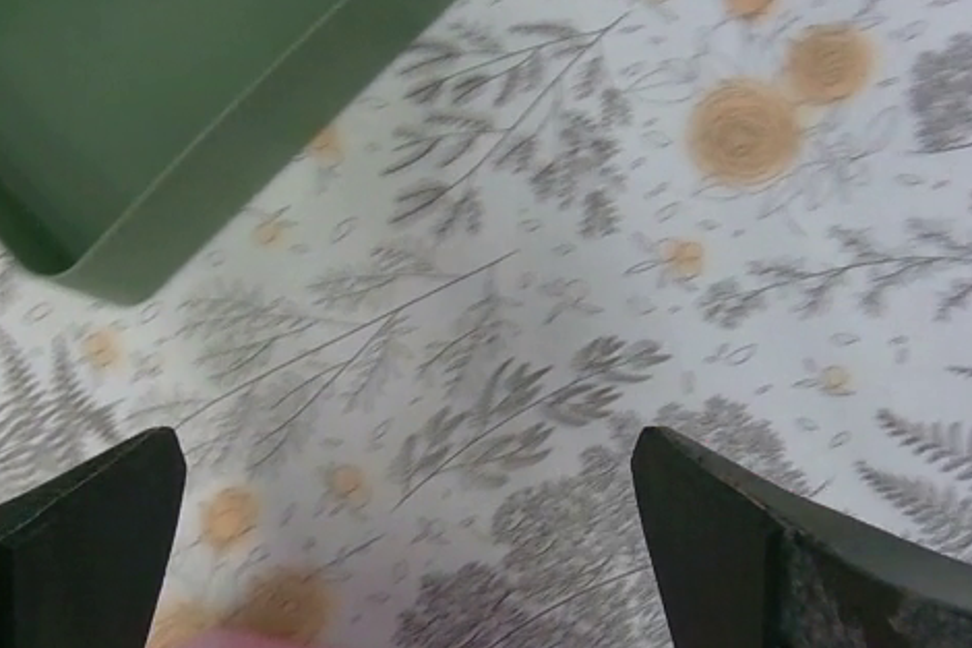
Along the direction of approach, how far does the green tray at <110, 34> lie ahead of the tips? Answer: 225 mm
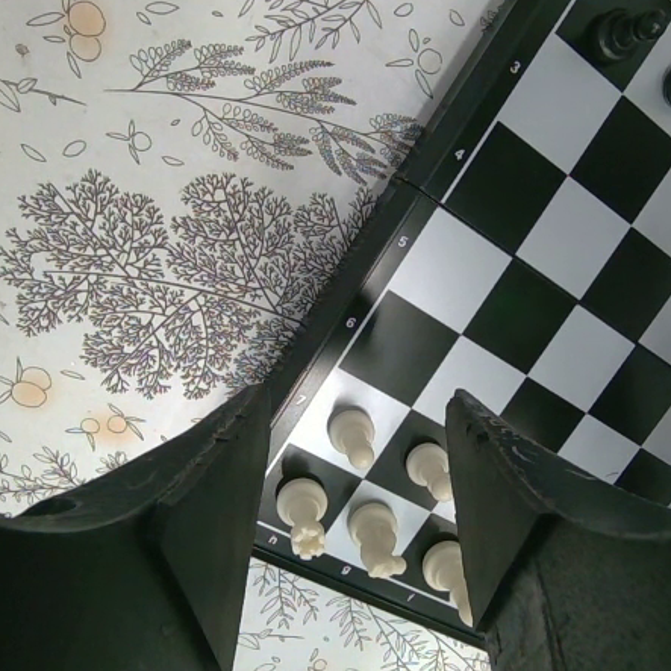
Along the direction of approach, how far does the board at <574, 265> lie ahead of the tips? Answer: 69 mm
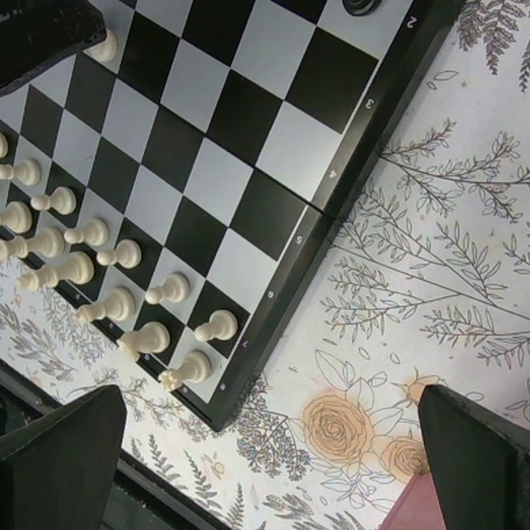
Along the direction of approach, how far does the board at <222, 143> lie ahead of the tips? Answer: 150 mm
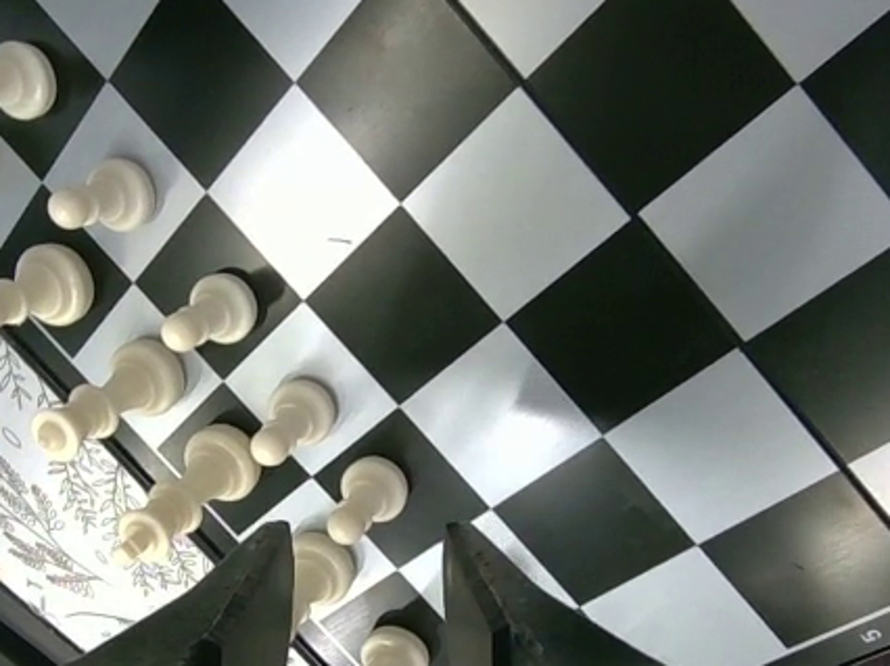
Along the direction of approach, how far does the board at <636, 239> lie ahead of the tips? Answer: 44 mm
